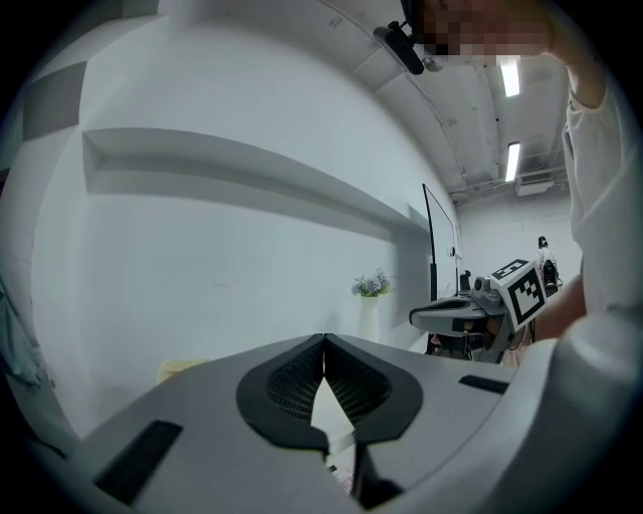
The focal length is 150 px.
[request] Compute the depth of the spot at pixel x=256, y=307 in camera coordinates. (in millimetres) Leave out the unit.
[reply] 509
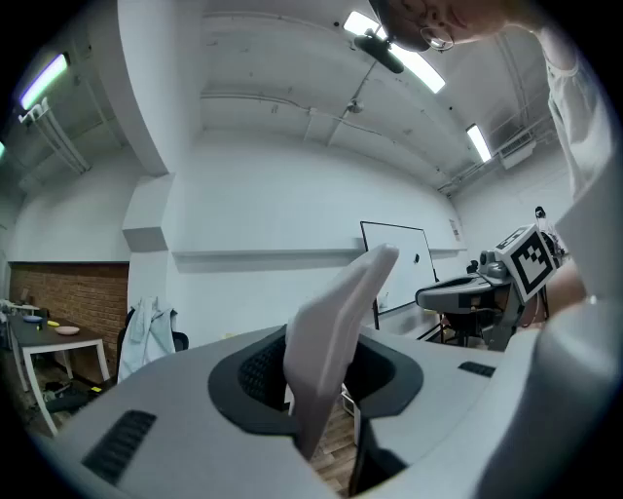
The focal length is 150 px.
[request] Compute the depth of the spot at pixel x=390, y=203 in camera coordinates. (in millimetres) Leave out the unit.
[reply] 1908
